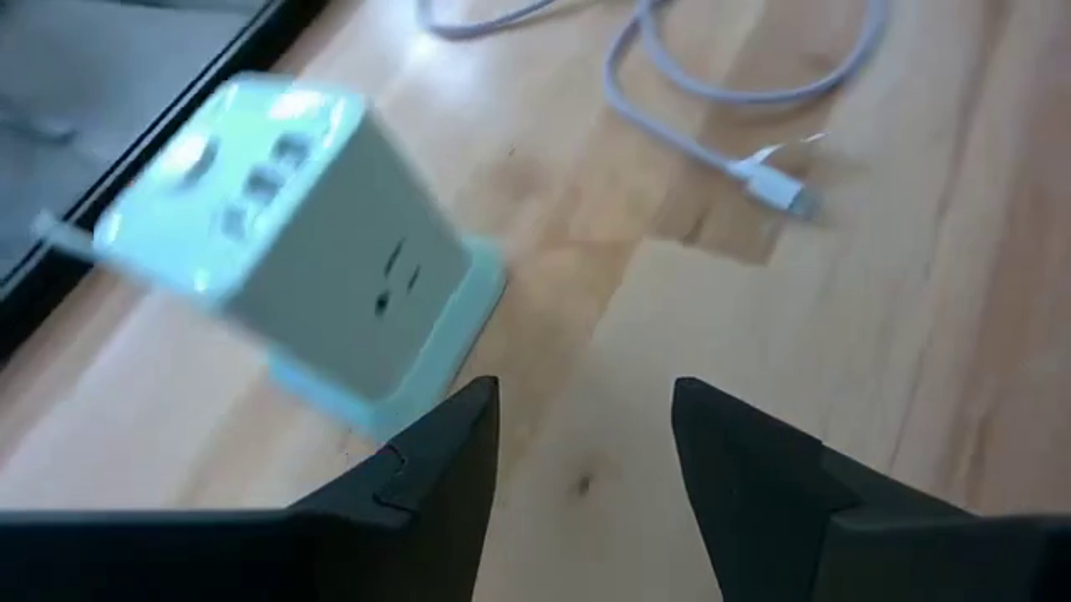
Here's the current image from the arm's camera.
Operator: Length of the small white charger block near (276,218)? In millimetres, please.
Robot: Roughly 108 mm.
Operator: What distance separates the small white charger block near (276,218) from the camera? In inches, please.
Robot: About 5.0 in from the camera.
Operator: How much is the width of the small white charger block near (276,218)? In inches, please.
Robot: Close to 2.4 in.
